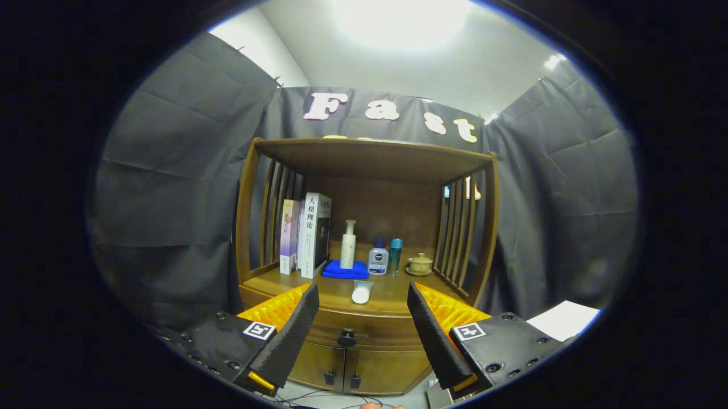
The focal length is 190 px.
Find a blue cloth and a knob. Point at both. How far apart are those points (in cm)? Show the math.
Blue cloth: at (355, 273), depth ~ 51.4 cm
Knob: at (347, 341), depth ~ 29.2 cm
Gap in the image plane ~ 10.2 cm
Depth gap = 51.4 - 29.2 = 22.2 cm
Distance = sqrt(gap in the image plane**2 + depth gap**2) = sqrt(10.2**2 + 22.2**2) = 24.4 cm
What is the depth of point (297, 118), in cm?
105.0
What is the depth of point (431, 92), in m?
1.350
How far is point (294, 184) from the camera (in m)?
0.606
